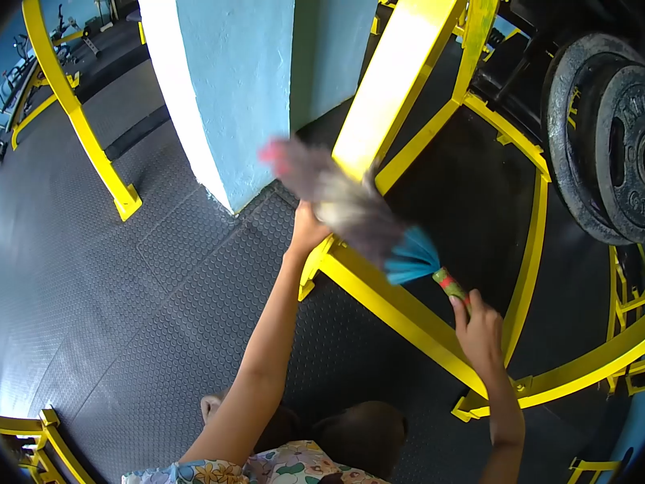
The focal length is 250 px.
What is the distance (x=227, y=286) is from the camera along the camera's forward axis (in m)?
0.67

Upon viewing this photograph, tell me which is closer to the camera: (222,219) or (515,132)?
(222,219)

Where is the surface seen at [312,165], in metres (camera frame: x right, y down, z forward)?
(-0.015, -0.113, 0.356)

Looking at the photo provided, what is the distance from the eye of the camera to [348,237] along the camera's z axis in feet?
1.16

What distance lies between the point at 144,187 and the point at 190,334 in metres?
0.58

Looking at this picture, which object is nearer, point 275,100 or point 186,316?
point 275,100

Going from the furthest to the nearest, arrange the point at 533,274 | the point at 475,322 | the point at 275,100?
the point at 533,274 > the point at 275,100 > the point at 475,322

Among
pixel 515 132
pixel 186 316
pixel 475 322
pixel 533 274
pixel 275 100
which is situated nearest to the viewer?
pixel 475 322

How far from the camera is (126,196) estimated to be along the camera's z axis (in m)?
0.71

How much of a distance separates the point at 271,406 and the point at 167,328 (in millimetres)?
513

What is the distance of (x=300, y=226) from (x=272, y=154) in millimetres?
138

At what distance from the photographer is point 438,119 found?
0.99 m

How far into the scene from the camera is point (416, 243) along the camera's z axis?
31.2 cm

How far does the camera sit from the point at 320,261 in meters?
0.52

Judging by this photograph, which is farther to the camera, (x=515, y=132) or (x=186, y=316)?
(x=515, y=132)

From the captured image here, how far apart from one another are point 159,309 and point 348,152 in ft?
2.23

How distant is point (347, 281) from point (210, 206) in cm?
52.3

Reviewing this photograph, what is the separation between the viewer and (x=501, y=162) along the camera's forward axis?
1051mm

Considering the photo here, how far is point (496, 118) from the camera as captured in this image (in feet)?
2.93

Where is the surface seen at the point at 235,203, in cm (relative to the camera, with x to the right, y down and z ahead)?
(-26.2, -11.6, 71.4)

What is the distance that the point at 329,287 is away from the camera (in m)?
0.70

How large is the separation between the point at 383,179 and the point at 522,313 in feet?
2.29

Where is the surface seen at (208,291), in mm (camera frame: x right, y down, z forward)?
(-327, 142, 650)
